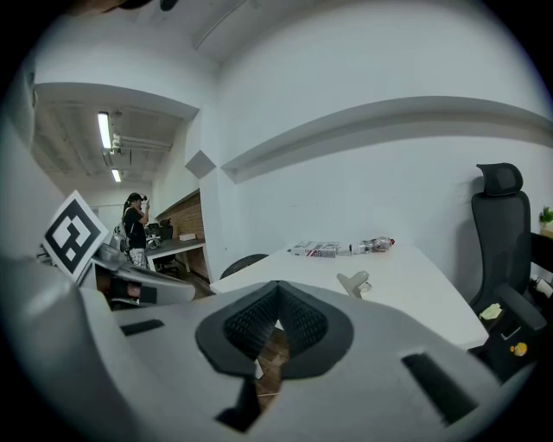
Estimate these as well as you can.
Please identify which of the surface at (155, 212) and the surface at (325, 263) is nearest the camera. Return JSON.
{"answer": "surface at (325, 263)"}
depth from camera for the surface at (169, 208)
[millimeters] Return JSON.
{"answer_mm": 2623}
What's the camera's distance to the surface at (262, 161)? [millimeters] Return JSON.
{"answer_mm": 1003}
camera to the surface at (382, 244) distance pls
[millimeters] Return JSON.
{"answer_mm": 533}
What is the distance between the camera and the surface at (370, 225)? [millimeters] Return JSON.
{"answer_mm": 627}
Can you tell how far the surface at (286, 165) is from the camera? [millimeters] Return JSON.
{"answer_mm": 887}
